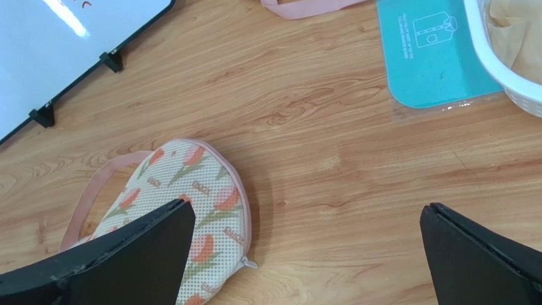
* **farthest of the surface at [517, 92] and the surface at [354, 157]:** surface at [354, 157]
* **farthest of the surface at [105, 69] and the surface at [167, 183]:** surface at [105, 69]
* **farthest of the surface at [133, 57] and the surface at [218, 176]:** surface at [133, 57]
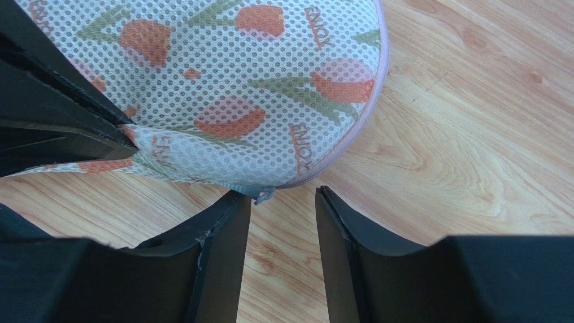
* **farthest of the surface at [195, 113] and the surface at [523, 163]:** surface at [523, 163]
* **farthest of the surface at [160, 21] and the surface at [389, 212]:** surface at [389, 212]
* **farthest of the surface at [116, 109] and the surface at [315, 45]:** surface at [315, 45]
